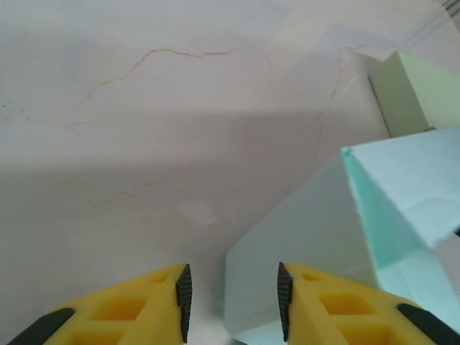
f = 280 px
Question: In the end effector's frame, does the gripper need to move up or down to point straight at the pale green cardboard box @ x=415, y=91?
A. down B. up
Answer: B

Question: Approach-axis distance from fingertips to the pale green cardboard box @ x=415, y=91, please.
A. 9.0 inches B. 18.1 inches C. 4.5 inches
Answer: A

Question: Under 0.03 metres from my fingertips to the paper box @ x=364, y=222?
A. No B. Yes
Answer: A

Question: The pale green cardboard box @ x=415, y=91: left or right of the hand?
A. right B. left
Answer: A

